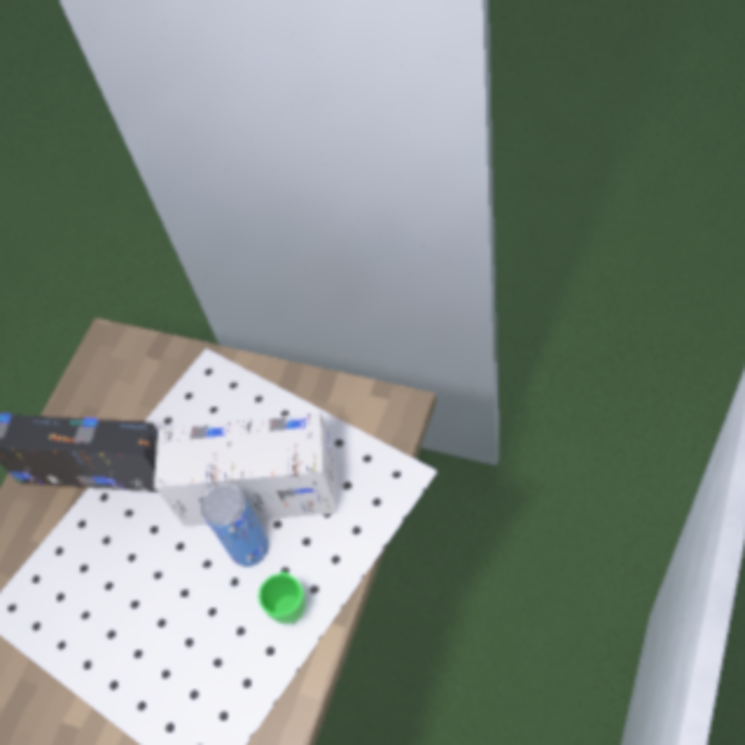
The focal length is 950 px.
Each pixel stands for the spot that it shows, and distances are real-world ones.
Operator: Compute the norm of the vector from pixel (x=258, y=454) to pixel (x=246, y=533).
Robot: 9.4 cm
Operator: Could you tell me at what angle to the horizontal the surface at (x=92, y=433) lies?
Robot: 0°
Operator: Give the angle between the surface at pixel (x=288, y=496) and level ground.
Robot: 90°
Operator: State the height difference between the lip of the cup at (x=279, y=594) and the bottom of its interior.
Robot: 5.2 cm
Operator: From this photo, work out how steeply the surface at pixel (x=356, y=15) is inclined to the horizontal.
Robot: 90°
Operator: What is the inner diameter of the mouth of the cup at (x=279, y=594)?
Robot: 4.7 cm
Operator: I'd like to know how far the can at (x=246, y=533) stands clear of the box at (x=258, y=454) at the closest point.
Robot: 1.1 cm
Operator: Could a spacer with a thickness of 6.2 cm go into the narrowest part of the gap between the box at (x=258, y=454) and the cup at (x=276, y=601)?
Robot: yes
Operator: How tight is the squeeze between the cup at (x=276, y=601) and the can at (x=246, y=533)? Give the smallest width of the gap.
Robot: 4.6 cm
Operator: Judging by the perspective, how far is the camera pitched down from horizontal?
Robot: 56°
